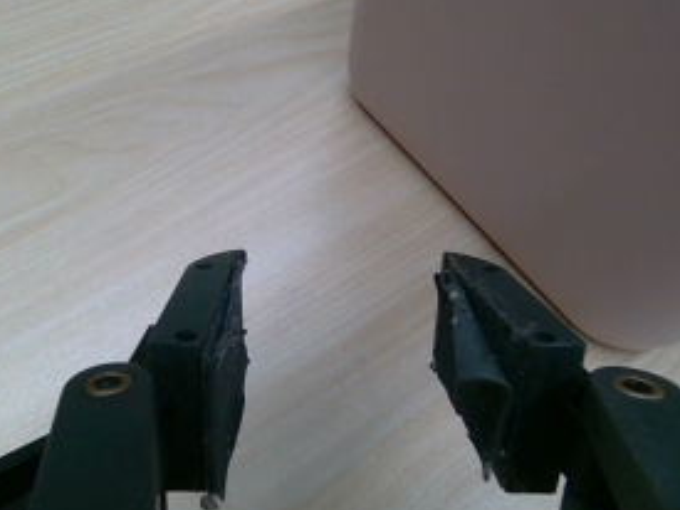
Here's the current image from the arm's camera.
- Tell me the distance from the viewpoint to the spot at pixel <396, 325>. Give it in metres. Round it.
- 0.16 m.
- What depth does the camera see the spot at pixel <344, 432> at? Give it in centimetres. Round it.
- 14 cm.
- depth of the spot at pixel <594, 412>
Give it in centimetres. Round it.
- 7 cm.
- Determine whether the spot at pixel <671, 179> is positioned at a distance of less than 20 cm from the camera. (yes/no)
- Yes.
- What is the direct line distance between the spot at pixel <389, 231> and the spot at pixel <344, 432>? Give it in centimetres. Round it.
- 7 cm.
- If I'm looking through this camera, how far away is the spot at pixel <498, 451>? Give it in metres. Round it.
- 0.08 m.
